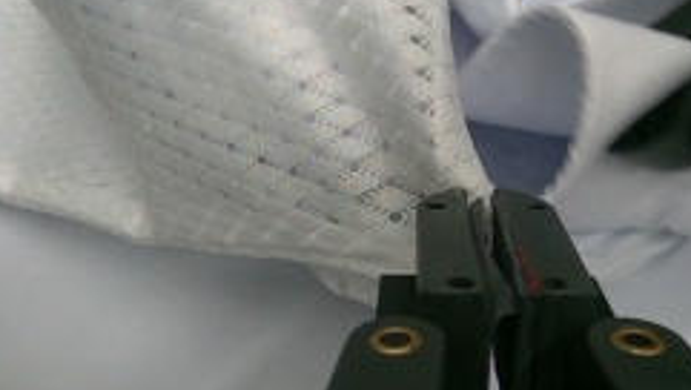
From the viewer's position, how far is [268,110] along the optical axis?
4.47 inches

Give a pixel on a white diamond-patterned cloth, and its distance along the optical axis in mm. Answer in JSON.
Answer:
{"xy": [227, 55], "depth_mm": 115}

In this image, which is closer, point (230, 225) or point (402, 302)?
point (402, 302)

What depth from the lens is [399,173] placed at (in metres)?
0.11

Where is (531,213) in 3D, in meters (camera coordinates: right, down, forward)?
(0.029, 0.003, 0.094)

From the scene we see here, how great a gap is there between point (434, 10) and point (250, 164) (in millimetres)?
44

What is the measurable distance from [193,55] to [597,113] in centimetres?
7.6

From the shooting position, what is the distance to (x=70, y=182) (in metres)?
0.21

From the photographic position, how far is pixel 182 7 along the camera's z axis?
0.12 metres

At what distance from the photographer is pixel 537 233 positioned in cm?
8.7

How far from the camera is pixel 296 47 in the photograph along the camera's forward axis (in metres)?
0.11

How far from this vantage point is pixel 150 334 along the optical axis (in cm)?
18.7

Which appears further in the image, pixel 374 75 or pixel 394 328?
pixel 374 75

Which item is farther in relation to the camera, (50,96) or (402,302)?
(50,96)

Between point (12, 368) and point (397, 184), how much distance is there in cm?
13.7

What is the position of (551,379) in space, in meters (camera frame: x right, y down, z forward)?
(0.025, 0.023, 0.073)

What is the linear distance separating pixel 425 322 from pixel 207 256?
0.14m

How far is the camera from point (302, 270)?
0.19 metres
